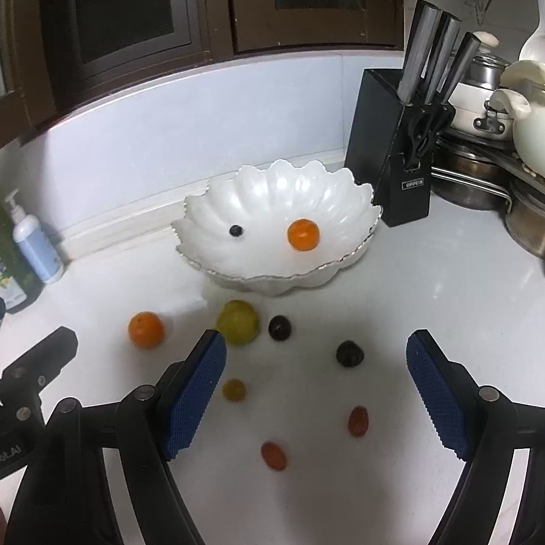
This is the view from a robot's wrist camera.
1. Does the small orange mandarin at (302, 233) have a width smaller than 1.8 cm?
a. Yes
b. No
b.
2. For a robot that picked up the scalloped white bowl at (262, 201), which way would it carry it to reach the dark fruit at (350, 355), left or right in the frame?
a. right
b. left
a.
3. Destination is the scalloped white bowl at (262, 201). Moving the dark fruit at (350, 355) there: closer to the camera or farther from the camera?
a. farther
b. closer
a.
